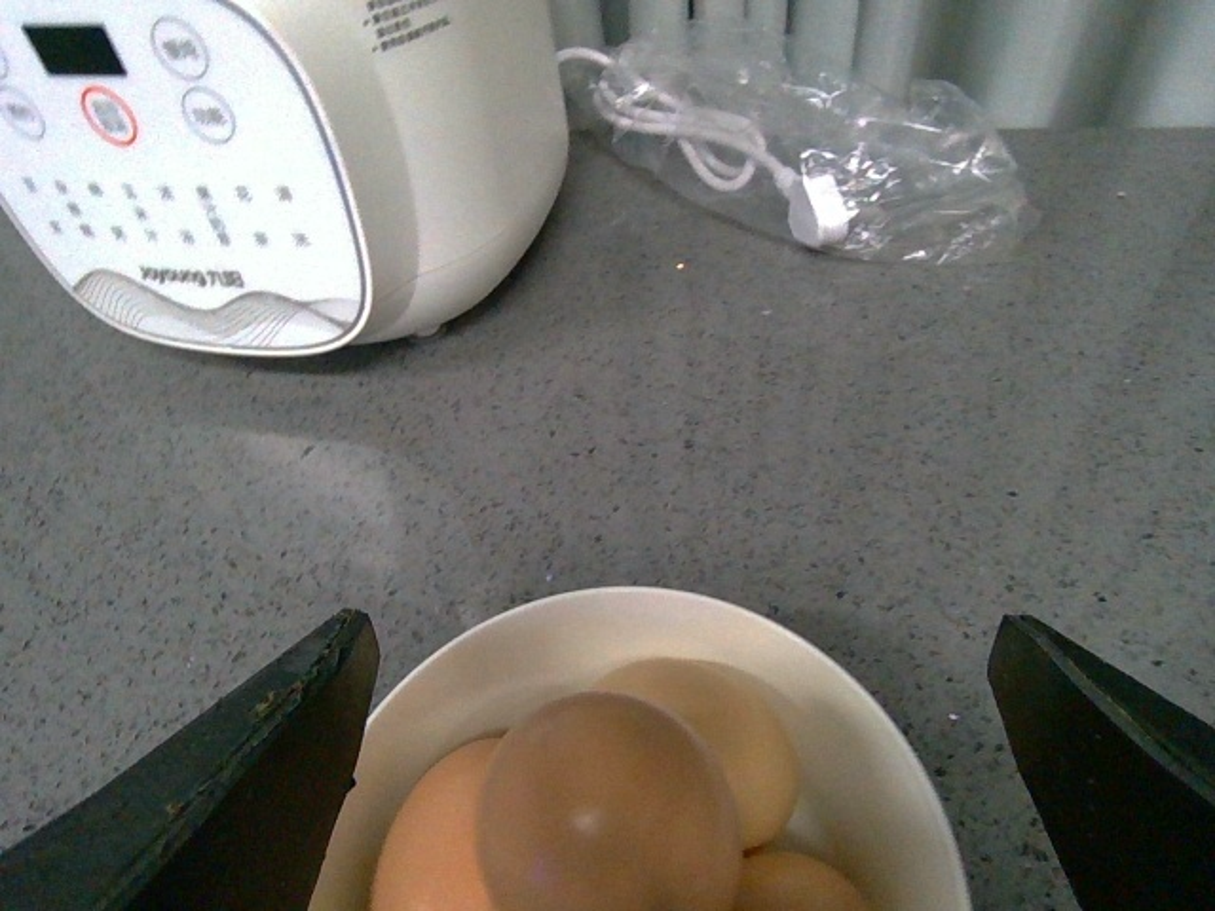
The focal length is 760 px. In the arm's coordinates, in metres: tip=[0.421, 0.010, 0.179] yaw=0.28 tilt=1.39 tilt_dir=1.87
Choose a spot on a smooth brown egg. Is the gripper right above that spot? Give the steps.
Smooth brown egg: pixel (606, 807)
Going straight down, the gripper lands at: (673, 711)
Error right in the picture ≈ -0.010 m
Error up in the picture ≈ -0.015 m
Picture right, in the arm's axes = (cos(yaw), sin(yaw)) = (cos(0.28), sin(0.28)) = (0.961, 0.276)
Picture up, in the arm's axes = (-sin(yaw), cos(yaw)) = (-0.276, 0.961)
Move = error right × picture right + error up × picture up = -0.010 × (0.961, 0.276) + (-0.015) × (-0.276, 0.961) = (-0.005, -0.017) m
Target = tip + move = (0.421, 0.010) + (-0.005, -0.017) = (0.416, -0.007) m
Length of the move = √((-0.005)² + (-0.017)²) = 0.018 m
Lined up (within 0.02 m)? 0.018 < 0.02, so yes
